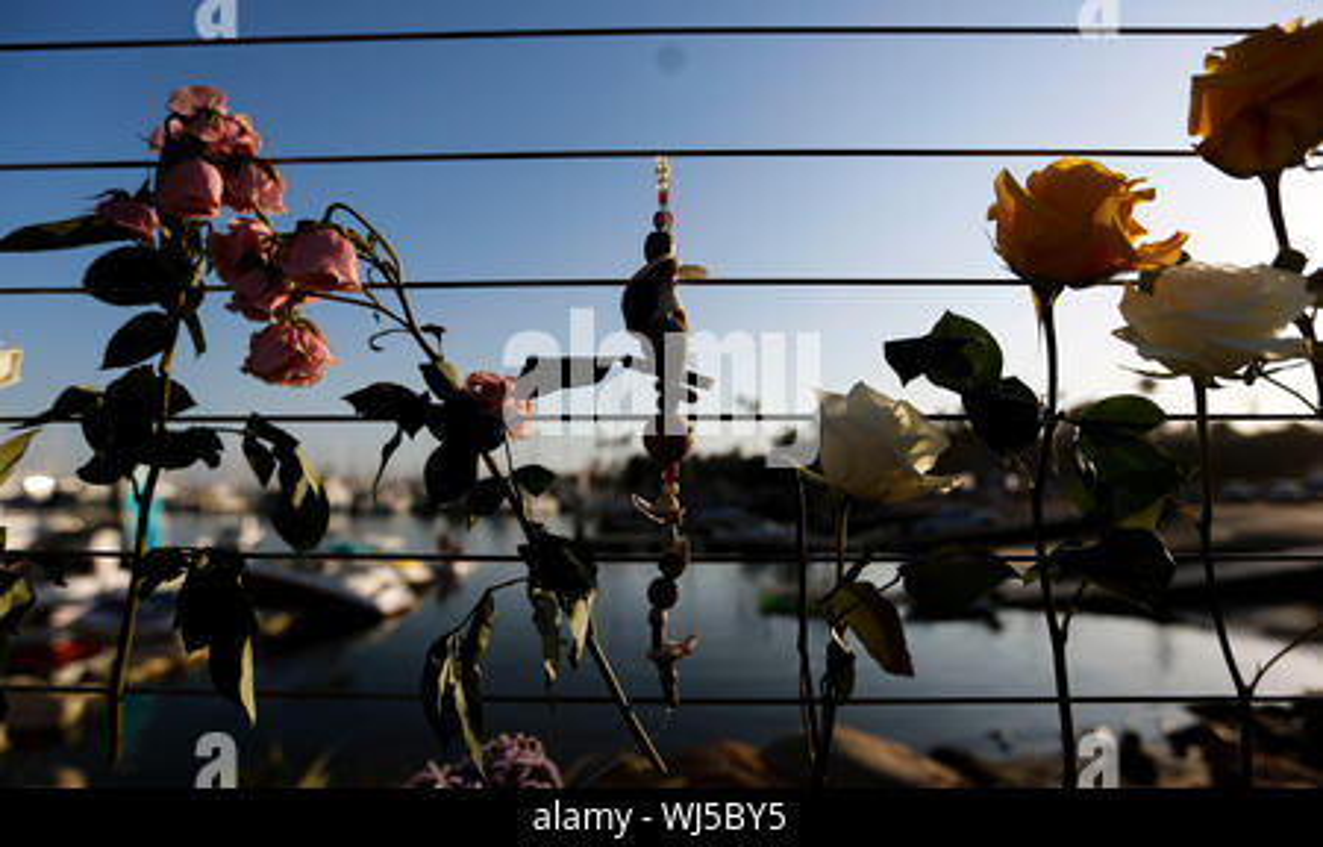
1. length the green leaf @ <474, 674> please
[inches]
around 3.5 in
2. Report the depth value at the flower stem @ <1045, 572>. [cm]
I'd say 38.0 cm.
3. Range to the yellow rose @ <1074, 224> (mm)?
I'd estimate 367 mm.
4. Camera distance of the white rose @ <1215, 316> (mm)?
Looks like 371 mm.
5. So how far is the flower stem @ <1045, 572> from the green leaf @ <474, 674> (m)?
The distance is about 0.284 m.
